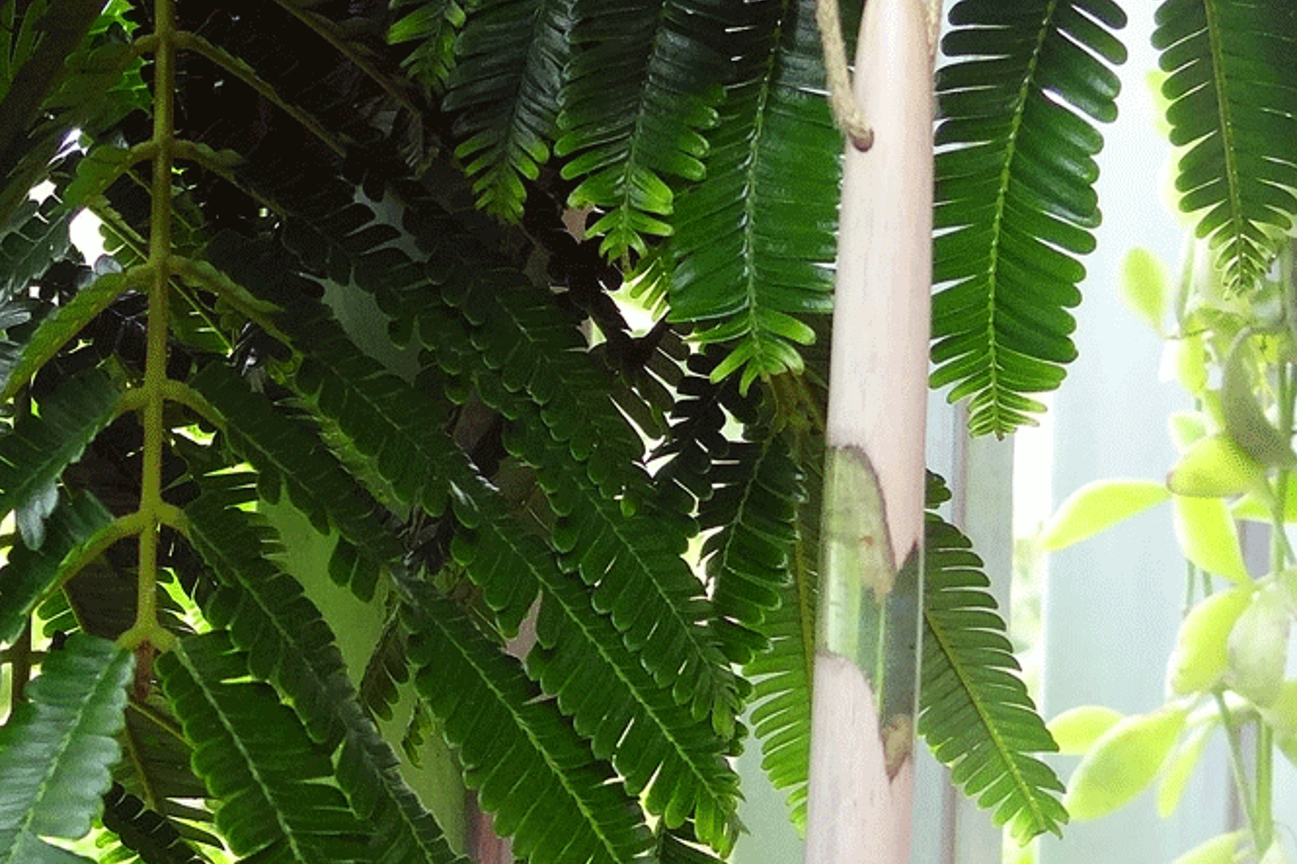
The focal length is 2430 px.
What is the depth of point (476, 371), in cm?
20.7
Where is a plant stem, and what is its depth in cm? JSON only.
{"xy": [158, 229], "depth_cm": 20.2}
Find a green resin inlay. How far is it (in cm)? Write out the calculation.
Position in the image: (872, 597)
Endpoints: (841, 445), (896, 773)
Size in the image = √((896 − 841)² + (773 − 445)²) = 333 px
Actual size ≈ 2.3 cm
Depth = focal length × actual size ÷ size in the image = 2430 × 2.3 ÷ 333 = 16.8 cm
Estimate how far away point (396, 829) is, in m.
0.190
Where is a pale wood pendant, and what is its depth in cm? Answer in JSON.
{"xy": [870, 588], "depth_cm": 17.1}
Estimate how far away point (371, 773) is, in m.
0.190
